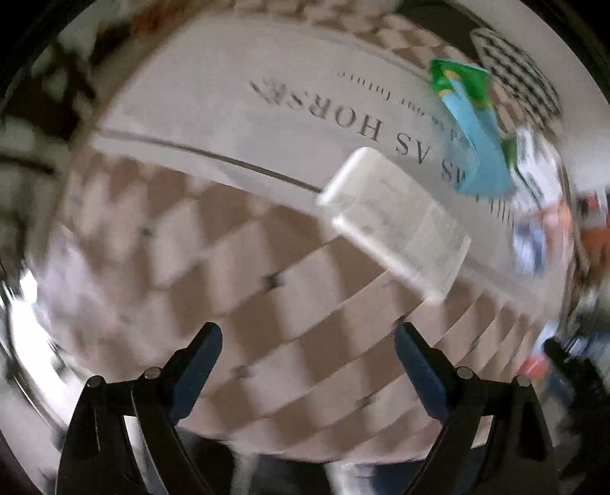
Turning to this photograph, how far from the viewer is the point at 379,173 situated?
17.1cm

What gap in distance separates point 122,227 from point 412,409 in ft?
1.052

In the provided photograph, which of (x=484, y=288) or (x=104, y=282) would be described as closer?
(x=104, y=282)

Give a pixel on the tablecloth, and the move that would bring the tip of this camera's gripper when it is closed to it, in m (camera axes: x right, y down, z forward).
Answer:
(229, 126), offset (-0.063, -0.144, 0.037)

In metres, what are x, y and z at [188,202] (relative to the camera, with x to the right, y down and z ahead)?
(-0.089, -0.041, 0.162)

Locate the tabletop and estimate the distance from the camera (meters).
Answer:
[229,267], 0.164 meters

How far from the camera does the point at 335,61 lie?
0.604 ft

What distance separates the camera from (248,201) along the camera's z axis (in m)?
0.168

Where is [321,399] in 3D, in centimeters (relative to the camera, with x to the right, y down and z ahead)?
(1.4, 12.0, 16.9)

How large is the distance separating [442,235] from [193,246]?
0.205 m

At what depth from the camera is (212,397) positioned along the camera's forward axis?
158 millimetres

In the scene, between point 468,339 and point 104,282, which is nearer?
point 104,282

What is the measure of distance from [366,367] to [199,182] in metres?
0.202

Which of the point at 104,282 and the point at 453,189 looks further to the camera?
the point at 453,189

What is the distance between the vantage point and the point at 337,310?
173mm

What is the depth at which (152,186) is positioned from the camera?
0.516 ft

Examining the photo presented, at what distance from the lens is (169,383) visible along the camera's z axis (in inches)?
2.47

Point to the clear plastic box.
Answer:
(393, 225)

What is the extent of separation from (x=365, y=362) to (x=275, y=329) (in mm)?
80

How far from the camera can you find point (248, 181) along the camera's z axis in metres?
0.168
